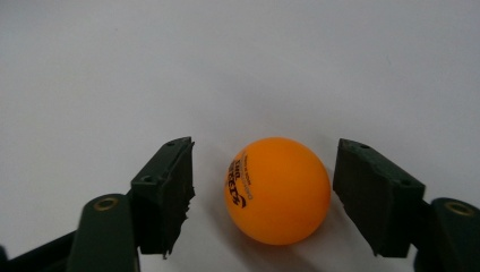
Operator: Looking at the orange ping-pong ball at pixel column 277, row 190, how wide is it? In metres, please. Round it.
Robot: 0.04
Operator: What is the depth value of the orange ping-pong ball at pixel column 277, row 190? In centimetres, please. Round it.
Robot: 8
